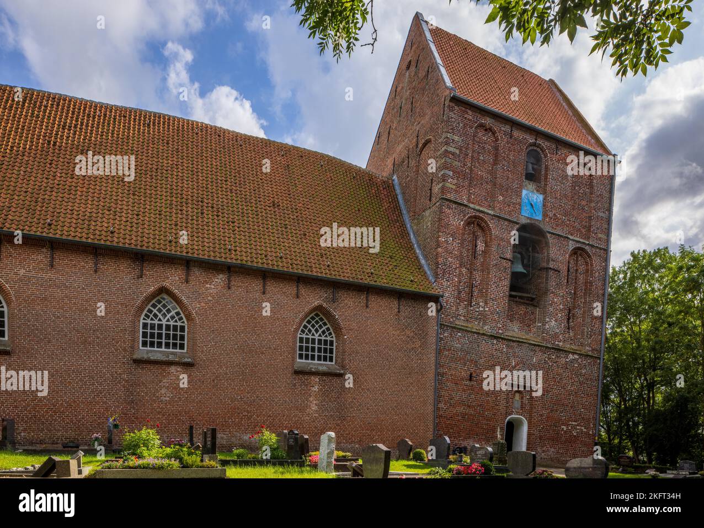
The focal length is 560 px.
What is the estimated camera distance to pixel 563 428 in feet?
62.8

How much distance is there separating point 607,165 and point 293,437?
1652cm

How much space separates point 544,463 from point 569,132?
1254 centimetres

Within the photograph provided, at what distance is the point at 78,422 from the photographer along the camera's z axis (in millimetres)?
13061

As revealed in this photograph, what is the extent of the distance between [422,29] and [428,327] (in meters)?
12.1

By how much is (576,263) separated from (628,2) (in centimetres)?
1606

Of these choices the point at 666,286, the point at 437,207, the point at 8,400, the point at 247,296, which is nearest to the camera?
the point at 8,400

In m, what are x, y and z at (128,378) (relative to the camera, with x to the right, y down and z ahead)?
(-5.47, 2.81, 13.71)

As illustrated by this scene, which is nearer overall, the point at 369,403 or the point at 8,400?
the point at 8,400

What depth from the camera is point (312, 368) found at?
15683 millimetres

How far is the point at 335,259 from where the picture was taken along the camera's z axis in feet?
55.7

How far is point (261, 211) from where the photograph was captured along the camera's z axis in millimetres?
17192

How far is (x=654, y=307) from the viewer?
105 ft

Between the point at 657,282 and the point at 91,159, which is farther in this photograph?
the point at 657,282

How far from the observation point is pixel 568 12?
5.81 m

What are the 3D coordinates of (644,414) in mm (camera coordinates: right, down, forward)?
(16966, 8746, 32692)

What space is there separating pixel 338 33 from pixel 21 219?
31.1ft

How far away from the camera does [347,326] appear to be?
53.5ft

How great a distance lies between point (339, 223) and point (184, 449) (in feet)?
31.8

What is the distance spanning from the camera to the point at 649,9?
6142mm

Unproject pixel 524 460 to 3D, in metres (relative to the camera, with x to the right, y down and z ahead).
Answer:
(3.71, 4.23, 12.08)
